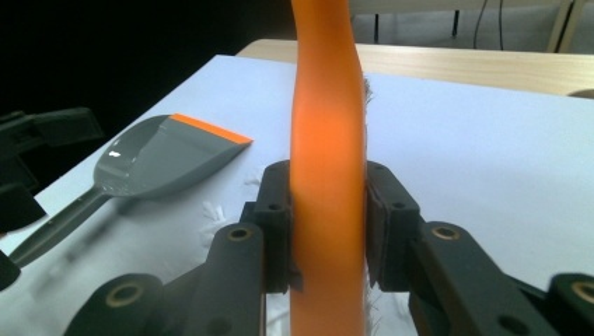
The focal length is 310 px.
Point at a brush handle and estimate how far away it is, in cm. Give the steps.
Location: (329, 182)
Edge pixels: (290, 168), (364, 168)
Span in pixels = 364 − 290 = 74 px
Physical span ≈ 2.2 cm
Depth = focal length × physical span / span in pixels = 310 × 2.2 / 74 = 9.2 cm
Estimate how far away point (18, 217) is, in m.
0.14
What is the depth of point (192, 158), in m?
0.37
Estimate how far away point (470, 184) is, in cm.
24.1
